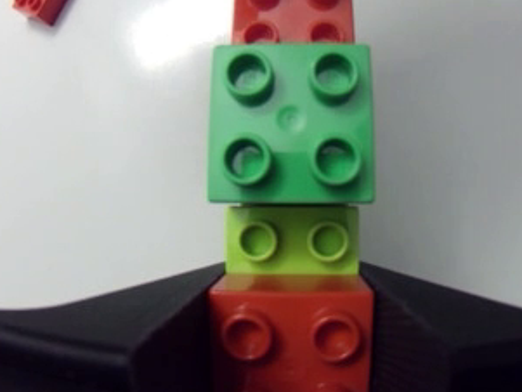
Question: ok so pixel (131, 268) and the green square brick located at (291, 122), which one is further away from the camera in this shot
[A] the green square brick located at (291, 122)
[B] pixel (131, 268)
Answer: B

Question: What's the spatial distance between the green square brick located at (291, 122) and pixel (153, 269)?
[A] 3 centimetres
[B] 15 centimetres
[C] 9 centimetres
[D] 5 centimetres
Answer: B

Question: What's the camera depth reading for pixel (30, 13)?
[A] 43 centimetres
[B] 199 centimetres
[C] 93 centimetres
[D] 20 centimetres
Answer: D

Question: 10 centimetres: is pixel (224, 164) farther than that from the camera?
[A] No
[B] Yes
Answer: A

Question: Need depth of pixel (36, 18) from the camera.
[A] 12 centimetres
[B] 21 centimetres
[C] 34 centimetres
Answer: B

